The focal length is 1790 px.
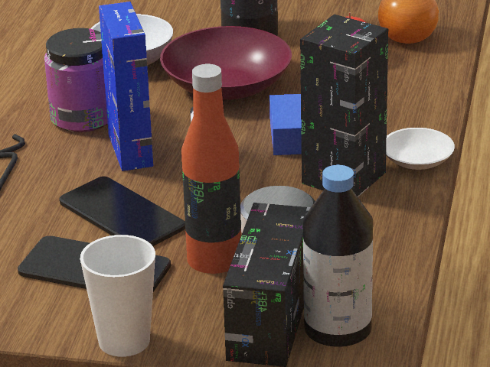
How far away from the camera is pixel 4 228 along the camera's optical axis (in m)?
2.014

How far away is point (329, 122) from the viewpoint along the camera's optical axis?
2011mm

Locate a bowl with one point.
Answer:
(233, 53)

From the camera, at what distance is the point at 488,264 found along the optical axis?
3302 millimetres

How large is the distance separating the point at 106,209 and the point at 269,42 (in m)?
0.403

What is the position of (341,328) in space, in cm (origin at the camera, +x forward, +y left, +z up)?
(179.8, -9.7, -14.6)

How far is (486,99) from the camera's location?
3.833 m

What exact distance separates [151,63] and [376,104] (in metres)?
0.409

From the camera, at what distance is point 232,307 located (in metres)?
1.758

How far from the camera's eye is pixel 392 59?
233.6cm

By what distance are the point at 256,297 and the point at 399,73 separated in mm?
641

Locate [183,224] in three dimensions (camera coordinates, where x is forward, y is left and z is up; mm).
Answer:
(1997, 69, -46)

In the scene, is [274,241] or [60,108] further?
[60,108]

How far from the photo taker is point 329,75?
1.979 m

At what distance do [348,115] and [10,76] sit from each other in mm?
539

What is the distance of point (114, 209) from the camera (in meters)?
2.026

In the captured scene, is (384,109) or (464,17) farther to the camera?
(464,17)

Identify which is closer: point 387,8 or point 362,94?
point 362,94

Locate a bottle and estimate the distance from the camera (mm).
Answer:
[338,263], 1757 mm
